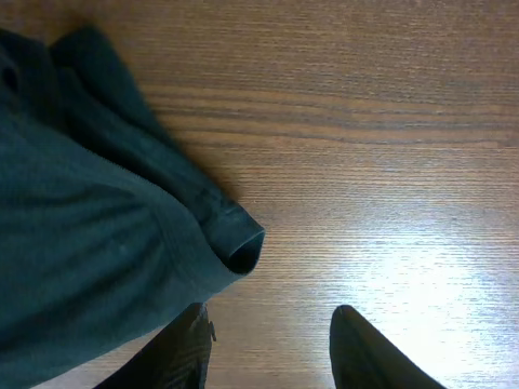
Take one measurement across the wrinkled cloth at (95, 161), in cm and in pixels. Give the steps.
Physical size: about 21.1 cm
Edge pixels: (95, 29), (95, 357)
Size in the image = 357 - 29 = 328 px
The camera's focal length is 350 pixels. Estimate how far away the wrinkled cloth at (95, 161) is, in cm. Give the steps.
Distance = focal length * physical size / size in the image = 350 * 21.1 / 328 = 22.5 cm
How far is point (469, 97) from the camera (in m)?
0.237
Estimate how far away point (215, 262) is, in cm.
20.7
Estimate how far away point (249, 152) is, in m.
0.236
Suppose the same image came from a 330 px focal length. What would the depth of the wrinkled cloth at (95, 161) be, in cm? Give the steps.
Distance = focal length * physical size / size in the image = 330 * 21.1 / 328 = 21.2 cm
